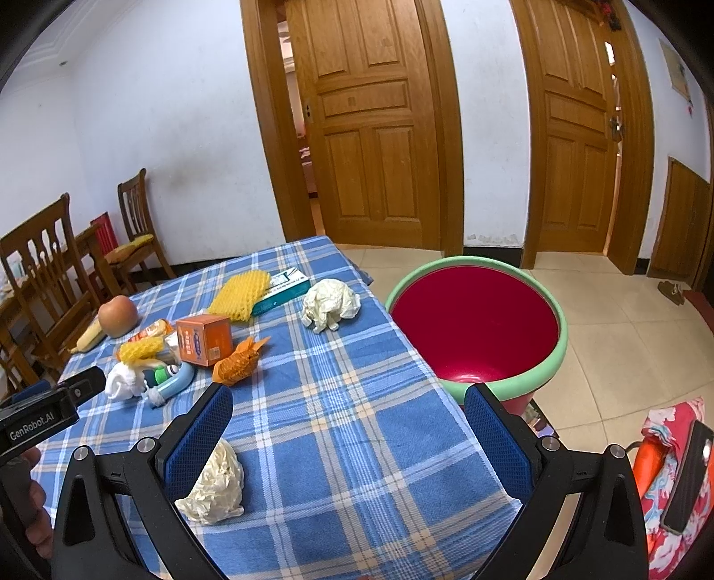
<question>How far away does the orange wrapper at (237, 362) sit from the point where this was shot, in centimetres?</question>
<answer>Its depth is about 22.5 cm.</answer>
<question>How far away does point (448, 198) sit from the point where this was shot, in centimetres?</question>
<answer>Its depth is about 121.4 cm.</answer>
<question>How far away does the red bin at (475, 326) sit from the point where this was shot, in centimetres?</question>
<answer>Its depth is about 44.1 cm.</answer>
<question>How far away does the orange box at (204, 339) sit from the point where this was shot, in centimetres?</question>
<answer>Its depth is about 23.9 cm.</answer>
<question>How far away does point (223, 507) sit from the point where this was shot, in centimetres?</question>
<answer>Its depth is about 13.0 cm.</answer>
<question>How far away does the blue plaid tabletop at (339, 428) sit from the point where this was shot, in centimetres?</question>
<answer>Its depth is about 19.7 cm.</answer>
